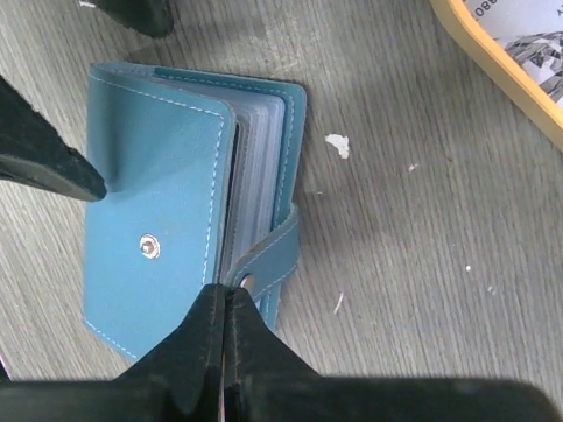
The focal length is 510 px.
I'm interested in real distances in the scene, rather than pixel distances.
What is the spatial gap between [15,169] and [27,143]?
0.090 ft

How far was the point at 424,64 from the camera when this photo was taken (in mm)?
175

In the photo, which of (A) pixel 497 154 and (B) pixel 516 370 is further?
(B) pixel 516 370

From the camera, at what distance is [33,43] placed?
0.621 ft

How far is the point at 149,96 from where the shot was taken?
5.94 inches

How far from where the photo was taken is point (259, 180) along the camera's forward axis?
0.168m

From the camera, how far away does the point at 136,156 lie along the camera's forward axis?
159 mm

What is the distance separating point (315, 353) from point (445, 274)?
0.063m

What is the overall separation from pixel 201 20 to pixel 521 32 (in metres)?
0.102

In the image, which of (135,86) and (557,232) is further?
(557,232)

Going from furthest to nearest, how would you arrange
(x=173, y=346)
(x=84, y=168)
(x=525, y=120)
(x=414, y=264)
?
1. (x=414, y=264)
2. (x=525, y=120)
3. (x=84, y=168)
4. (x=173, y=346)

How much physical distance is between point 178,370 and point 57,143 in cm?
7.4

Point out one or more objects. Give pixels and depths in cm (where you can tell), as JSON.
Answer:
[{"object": "tan dish", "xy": [550, 125]}, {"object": "holder", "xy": [154, 218], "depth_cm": 16.2}]

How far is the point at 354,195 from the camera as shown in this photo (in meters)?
0.192

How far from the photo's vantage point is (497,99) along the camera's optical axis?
0.176 metres

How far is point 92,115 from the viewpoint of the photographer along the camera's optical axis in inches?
6.49

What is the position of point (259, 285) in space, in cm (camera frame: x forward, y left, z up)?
(15.9, 0.7, -2.3)

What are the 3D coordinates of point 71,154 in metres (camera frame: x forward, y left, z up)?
(0.134, 0.058, 0.016)
